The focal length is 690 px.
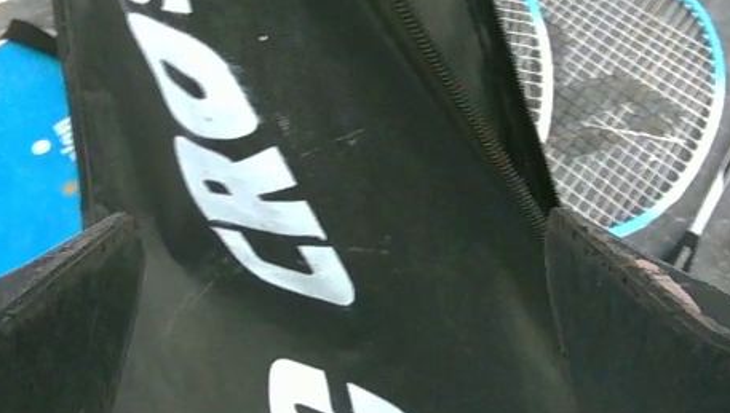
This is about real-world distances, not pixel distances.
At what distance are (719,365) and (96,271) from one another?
0.10 meters

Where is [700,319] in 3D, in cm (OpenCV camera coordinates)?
(4.2, 1.4, 8.9)

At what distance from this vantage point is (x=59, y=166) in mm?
440

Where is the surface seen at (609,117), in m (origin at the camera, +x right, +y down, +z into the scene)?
(0.170, -0.063, 0.481)

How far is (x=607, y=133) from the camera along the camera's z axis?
477mm

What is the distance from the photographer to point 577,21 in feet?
1.66

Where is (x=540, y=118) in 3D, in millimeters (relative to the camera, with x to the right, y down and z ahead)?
(118, -60, 465)

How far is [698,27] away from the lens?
50.5 cm

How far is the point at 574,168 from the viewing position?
0.47 meters

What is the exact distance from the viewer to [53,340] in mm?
104

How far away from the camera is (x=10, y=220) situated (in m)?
0.43

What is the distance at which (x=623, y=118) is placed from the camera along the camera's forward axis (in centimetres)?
48.1

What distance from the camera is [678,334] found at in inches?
3.58
